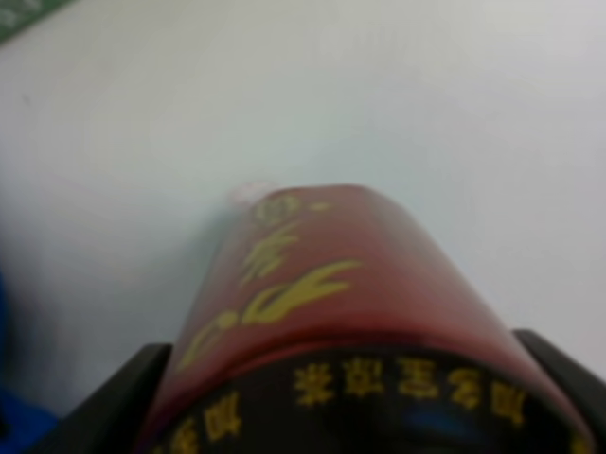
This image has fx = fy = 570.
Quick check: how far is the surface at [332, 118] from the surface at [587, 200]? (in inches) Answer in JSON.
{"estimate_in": 3.0}
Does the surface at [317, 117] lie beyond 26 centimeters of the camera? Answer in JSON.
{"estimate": false}
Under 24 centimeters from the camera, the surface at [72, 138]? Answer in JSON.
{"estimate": true}
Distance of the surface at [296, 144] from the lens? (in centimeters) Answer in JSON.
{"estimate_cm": 16.6}
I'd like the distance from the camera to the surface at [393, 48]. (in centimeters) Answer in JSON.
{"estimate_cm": 16.2}
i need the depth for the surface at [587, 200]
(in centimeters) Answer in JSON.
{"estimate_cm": 16.4}
